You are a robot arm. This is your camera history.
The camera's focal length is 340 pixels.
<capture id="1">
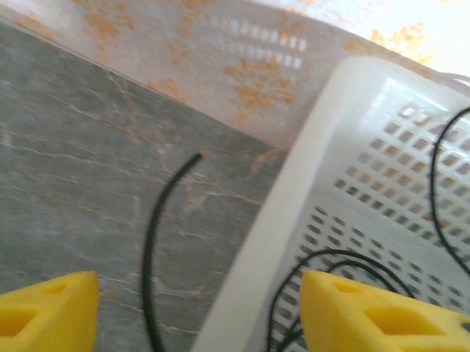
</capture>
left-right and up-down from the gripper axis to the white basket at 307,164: 5 centimeters to the right; 1 centimeter up
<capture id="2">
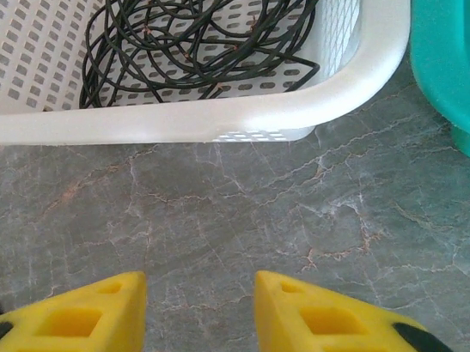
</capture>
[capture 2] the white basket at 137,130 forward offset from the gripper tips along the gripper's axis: 6 centimeters
